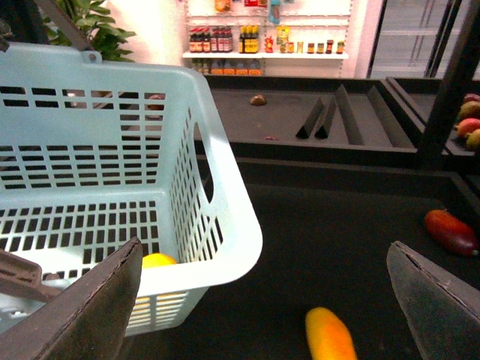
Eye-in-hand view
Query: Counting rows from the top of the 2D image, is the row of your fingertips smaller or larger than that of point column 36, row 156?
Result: larger
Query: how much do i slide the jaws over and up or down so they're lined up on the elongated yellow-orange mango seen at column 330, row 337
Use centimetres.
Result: right: 10.9 and down: 29.9
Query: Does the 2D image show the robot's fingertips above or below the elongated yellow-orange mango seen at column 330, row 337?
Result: above
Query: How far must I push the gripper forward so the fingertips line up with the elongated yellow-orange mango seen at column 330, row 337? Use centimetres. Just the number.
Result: 15.9
